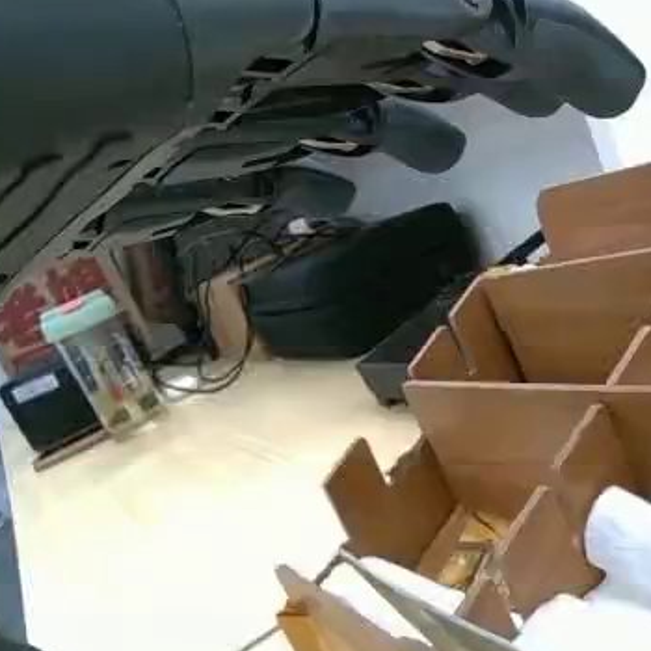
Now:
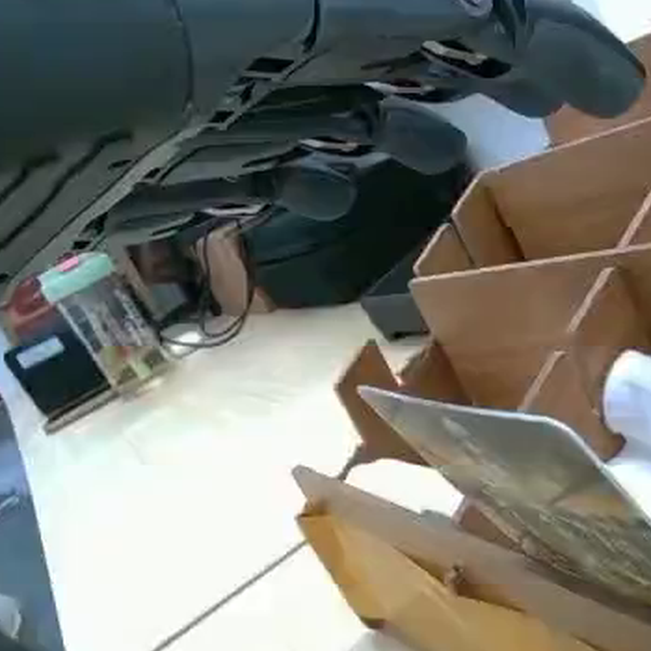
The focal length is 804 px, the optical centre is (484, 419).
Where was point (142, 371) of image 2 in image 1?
[135, 413]
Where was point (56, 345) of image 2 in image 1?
[52, 381]
